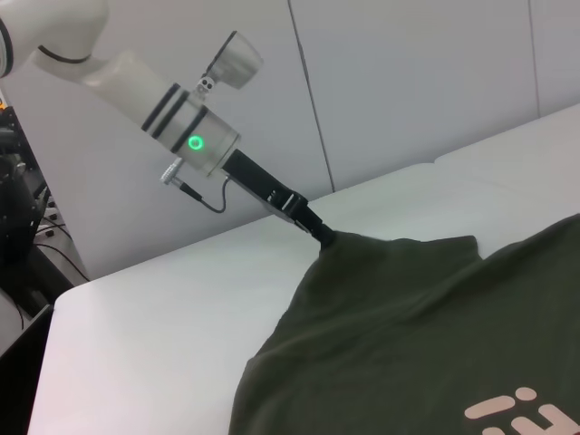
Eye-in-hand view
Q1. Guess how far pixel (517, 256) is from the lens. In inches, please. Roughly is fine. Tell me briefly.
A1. 21 inches or so.

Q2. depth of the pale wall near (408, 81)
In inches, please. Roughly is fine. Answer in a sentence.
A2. It's roughly 35 inches from the lens.

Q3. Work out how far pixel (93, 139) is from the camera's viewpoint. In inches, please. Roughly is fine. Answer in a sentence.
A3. It's about 31 inches away.

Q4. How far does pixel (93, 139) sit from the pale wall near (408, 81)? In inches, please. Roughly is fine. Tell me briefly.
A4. Roughly 19 inches.

